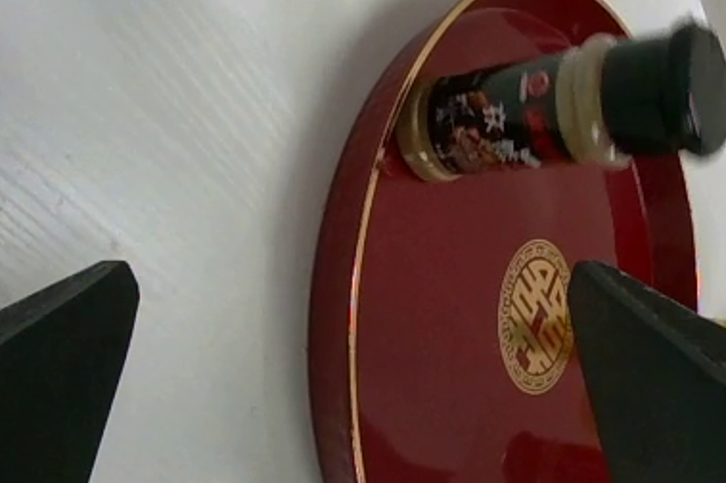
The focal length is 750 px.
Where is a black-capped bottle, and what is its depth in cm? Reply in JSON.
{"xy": [610, 98], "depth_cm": 21.6}
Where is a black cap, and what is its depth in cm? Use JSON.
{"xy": [665, 87], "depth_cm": 20.6}
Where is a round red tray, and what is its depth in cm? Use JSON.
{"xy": [466, 472], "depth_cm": 29.5}
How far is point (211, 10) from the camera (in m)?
0.216
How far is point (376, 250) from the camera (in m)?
0.260
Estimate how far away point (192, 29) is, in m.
0.211
